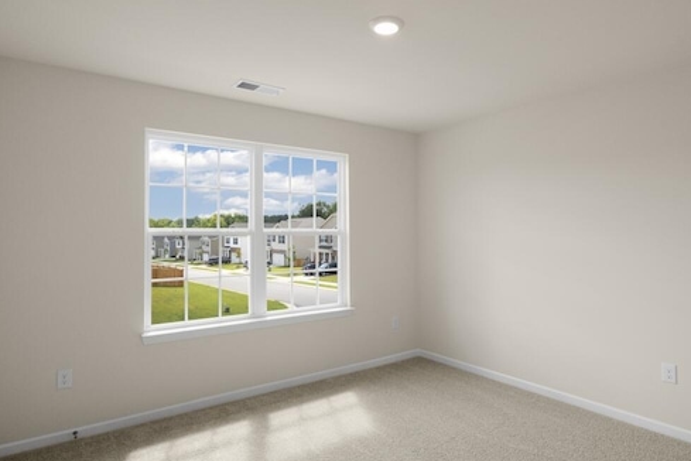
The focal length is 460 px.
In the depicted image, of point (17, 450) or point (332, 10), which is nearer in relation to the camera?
point (332, 10)

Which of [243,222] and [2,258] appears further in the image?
[243,222]

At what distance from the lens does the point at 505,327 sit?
409cm

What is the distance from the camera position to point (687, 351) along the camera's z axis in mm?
2905

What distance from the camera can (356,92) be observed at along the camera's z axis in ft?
11.9

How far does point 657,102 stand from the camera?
309 cm

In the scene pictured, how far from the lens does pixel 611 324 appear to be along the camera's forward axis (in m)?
3.33

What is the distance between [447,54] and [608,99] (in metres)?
1.42

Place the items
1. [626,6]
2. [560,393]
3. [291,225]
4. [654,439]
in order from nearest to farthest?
[626,6] < [654,439] < [560,393] < [291,225]

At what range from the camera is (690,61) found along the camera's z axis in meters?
2.91

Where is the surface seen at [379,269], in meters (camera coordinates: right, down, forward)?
(0.36, 0.41, 4.74)

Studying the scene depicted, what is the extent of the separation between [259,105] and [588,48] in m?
2.52

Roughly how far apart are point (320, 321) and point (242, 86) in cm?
213

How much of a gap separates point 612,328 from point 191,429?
3.15 meters

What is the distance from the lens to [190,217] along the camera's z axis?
3.76 meters

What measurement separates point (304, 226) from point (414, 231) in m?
1.32

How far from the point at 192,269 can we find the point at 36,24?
1.87 metres

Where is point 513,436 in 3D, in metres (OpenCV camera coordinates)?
(1.14, 1.39, 2.99)

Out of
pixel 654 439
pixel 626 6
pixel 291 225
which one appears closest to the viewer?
pixel 626 6

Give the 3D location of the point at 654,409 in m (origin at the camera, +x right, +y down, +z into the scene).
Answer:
(2.16, 1.25, 3.05)

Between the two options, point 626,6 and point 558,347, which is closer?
point 626,6

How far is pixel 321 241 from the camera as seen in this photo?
454 cm

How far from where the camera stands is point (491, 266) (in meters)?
4.24
